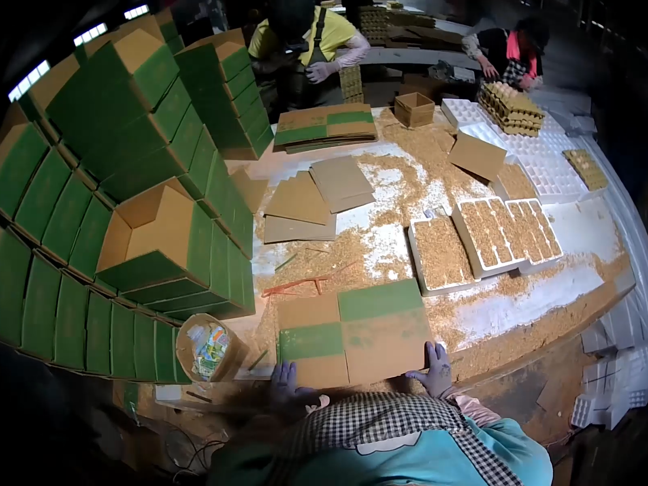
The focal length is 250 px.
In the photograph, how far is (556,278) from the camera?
619 millimetres

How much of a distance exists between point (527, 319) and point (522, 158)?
2.367ft

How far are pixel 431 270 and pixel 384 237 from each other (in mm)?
207

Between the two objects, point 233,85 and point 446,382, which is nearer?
point 446,382

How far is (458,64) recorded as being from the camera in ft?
5.791

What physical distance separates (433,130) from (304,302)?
3.242ft

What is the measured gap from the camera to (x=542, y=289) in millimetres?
616

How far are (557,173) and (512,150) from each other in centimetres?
28.5

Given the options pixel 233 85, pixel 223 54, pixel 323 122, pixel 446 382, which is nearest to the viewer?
pixel 446 382

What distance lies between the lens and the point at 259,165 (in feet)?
3.543

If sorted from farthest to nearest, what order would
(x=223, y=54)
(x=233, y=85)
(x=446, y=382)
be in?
(x=233, y=85) → (x=223, y=54) → (x=446, y=382)

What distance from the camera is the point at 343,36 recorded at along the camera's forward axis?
81.9 centimetres

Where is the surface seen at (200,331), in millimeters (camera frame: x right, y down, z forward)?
(-398, 286, 694)

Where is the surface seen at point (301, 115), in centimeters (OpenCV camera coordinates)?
(-11.2, -61.1, 108.6)

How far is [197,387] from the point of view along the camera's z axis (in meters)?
0.786

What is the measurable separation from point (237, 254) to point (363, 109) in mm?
897

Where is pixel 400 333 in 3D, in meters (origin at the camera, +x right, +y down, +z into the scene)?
(0.208, 0.250, 0.630)

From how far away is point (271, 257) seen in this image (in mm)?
838

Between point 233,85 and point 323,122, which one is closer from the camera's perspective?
point 233,85

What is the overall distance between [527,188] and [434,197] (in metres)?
0.423

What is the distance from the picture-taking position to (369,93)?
2673mm

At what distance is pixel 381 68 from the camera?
258.1cm
